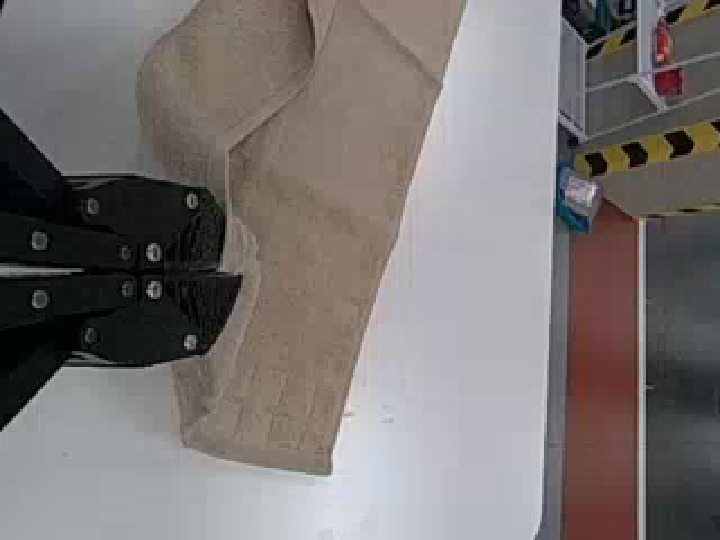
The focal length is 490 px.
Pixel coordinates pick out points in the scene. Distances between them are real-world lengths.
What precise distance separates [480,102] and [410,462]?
41.3cm

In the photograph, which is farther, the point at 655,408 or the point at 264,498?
the point at 655,408

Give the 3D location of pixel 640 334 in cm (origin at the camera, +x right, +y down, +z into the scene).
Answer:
(165.4, 37.9, 274.0)

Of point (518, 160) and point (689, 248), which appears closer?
point (518, 160)

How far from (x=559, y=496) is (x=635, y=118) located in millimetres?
1728

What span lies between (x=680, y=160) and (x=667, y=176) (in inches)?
7.08

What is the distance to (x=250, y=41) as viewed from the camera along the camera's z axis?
0.392 m

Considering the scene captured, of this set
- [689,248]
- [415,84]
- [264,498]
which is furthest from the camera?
[689,248]

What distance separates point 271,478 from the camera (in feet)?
1.204

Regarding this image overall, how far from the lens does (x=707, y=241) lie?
3.839 metres

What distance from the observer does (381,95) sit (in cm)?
47.3

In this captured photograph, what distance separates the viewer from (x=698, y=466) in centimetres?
318.3

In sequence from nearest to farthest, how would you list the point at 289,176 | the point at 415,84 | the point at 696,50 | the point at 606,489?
the point at 289,176
the point at 415,84
the point at 696,50
the point at 606,489

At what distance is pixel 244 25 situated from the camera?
1.278 feet

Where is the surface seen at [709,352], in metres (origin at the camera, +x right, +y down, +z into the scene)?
(2.746, 0.646, 3.584)

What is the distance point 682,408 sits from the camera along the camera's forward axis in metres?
3.102

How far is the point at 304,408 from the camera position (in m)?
0.388

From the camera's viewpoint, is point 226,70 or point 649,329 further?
point 649,329

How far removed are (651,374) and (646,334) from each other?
24.6 centimetres

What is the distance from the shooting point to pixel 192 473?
333mm

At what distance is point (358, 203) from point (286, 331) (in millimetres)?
134

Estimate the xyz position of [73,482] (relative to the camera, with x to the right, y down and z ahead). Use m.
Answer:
(-0.163, 0.122, 0.293)

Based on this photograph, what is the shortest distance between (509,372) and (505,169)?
0.248m
